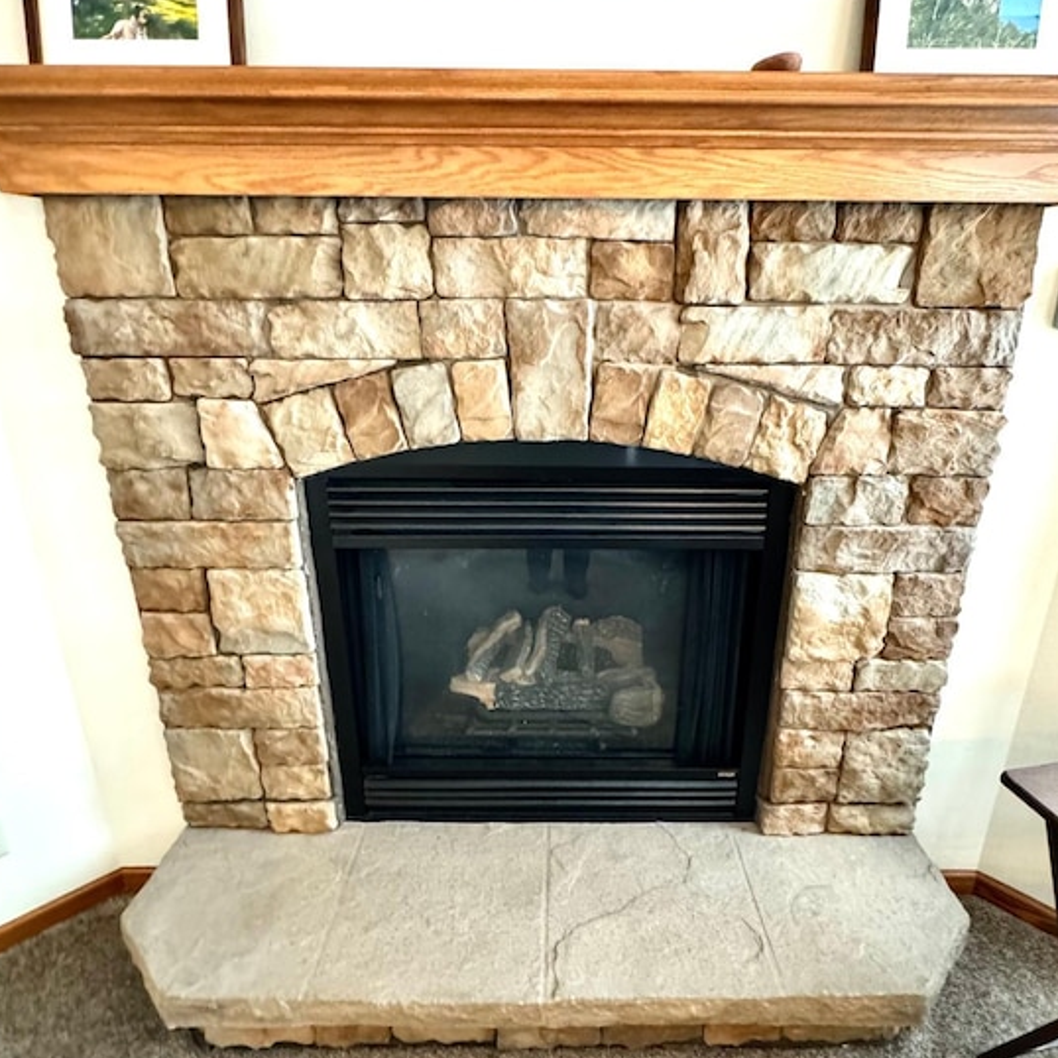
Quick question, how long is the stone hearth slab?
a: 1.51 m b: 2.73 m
a: 1.51 m
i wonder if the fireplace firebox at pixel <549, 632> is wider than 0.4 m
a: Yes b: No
a: Yes
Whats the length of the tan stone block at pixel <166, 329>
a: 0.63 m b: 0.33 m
b: 0.33 m
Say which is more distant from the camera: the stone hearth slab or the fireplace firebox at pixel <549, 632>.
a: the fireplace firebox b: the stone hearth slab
a: the fireplace firebox
